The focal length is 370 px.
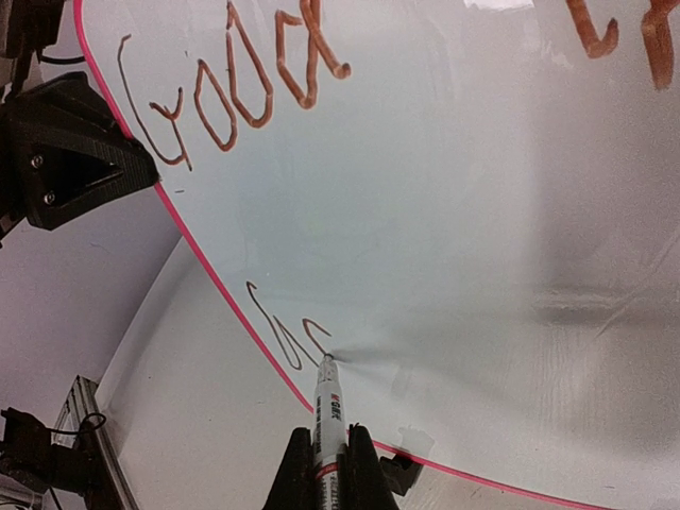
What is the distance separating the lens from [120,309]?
54.5 cm

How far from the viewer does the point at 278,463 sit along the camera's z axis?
10.14 inches

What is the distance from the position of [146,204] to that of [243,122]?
52.7 centimetres

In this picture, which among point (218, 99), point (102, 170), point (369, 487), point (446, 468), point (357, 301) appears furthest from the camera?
point (446, 468)

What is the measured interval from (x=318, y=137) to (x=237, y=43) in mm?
33

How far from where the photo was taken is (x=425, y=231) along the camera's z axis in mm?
89

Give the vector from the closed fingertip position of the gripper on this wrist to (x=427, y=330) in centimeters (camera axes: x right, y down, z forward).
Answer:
(2.8, -2.7, 2.0)

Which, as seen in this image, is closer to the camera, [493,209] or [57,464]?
[493,209]

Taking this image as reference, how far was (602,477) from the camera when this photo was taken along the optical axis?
0.103 metres

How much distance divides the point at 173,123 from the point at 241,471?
11.04 inches

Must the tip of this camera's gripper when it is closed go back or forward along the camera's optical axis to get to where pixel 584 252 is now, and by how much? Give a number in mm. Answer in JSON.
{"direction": "back", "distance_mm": 27}

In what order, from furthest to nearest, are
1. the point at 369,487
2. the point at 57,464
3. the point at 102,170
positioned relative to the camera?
the point at 57,464
the point at 102,170
the point at 369,487

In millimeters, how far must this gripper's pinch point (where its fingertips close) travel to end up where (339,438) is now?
9

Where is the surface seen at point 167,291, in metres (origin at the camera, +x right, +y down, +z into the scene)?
(-0.249, 0.054, 0.513)

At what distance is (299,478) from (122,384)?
51.8 centimetres

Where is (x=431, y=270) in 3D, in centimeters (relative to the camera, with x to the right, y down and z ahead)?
(2.7, 0.4, 9.6)

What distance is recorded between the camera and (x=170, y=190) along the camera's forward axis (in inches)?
5.78

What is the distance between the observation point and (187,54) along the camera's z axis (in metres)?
0.090

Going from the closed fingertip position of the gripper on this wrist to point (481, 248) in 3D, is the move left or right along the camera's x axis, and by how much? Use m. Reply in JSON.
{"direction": "right", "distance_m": 0.033}

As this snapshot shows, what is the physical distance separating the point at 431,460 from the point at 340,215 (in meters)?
0.157

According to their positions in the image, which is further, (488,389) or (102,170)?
(102,170)

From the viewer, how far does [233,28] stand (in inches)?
3.03

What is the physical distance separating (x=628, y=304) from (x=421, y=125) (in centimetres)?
6.3

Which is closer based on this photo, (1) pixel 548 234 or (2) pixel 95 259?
(1) pixel 548 234

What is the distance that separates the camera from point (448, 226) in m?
0.084

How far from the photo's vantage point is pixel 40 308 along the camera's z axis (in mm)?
450

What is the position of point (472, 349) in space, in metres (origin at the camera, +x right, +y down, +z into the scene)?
(0.044, 0.029, 0.107)
